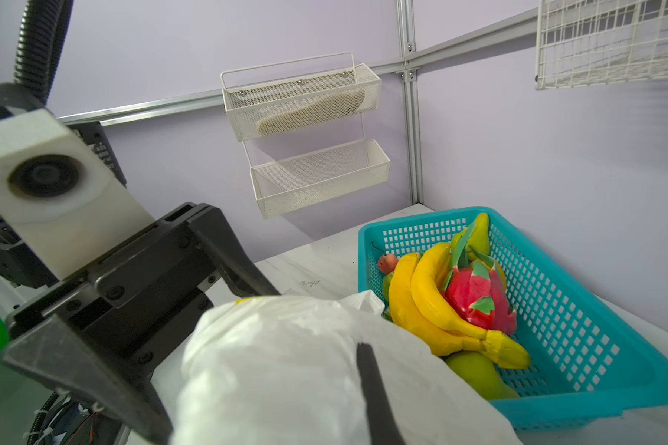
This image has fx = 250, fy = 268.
1. Suppose the image is mirrored top-to-bottom; is the green pear at pixel (x=478, y=373) then positioned lower in it than the dragon fruit at pixel (x=478, y=297)?
no
2. If this photo were flipped vertically, would the green pear at pixel (x=478, y=373) appear on the right or left side of the gripper?
right
3. Say someone nudges the green pear at pixel (x=478, y=373) straight toward the middle of the picture. Would it slide right or left?
left
